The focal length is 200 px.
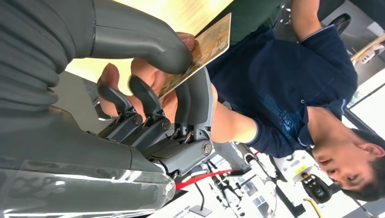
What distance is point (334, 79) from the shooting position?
1.825 feet
